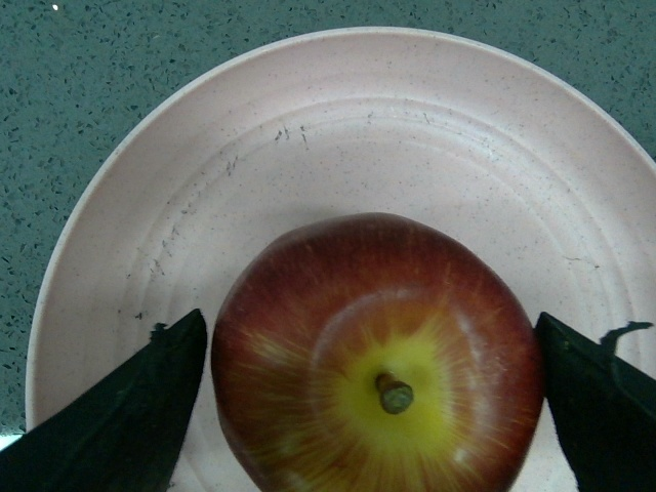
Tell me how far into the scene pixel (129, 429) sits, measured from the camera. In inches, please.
around 3 inches
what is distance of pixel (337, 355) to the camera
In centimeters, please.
around 8 centimeters
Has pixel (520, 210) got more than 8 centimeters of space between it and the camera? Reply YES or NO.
YES
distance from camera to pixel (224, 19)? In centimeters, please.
around 18 centimeters
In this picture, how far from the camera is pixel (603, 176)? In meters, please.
around 0.15 meters
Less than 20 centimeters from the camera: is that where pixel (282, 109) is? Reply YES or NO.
YES
